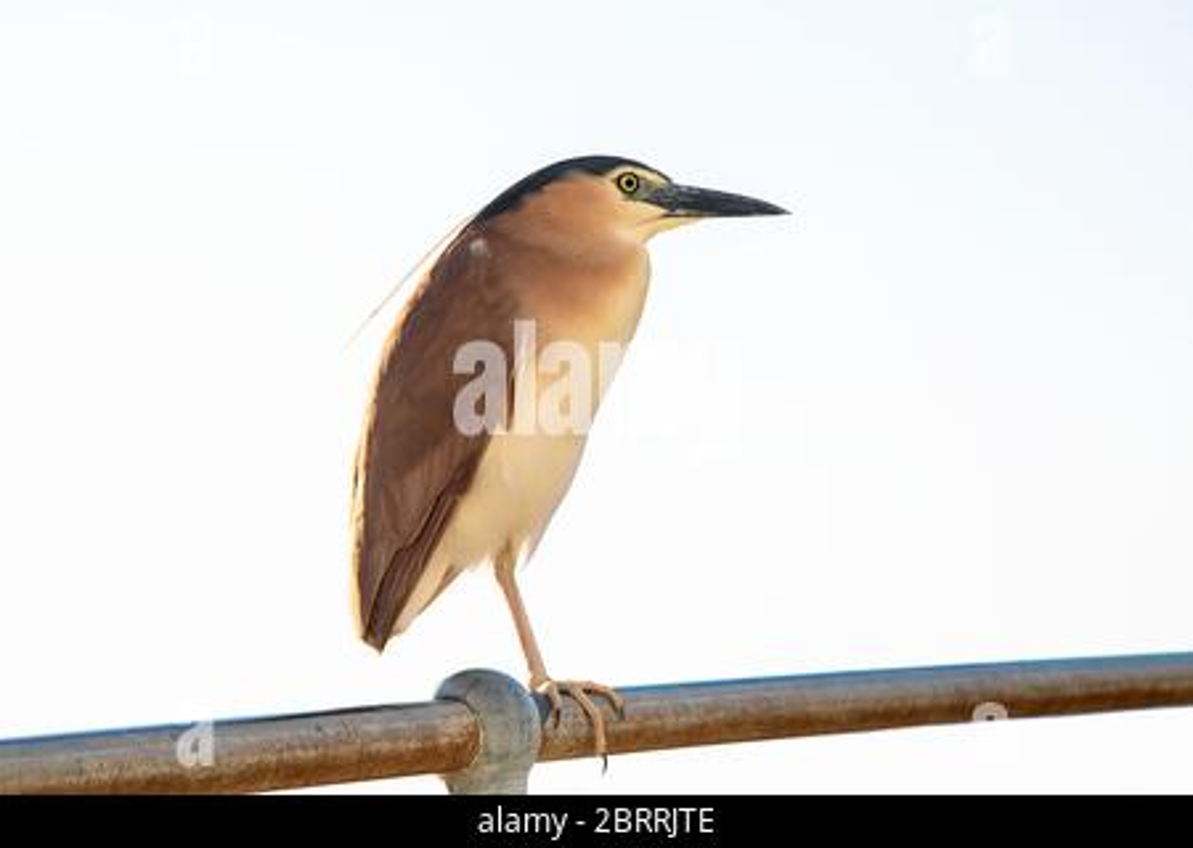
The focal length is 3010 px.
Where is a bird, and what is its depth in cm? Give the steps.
Pixel: (499, 417)
Endpoints: (383, 650), (605, 157)
Size in pixels = sqrt((605 - 383)**2 + (650 - 157)**2) = 541 px
True size ~ 37.0 cm
Depth = focal length * true size / size in pixels = 3010 * 37.0 / 541 = 205.9 cm
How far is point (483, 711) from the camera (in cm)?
136.3
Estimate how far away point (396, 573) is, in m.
2.030
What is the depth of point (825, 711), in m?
1.479
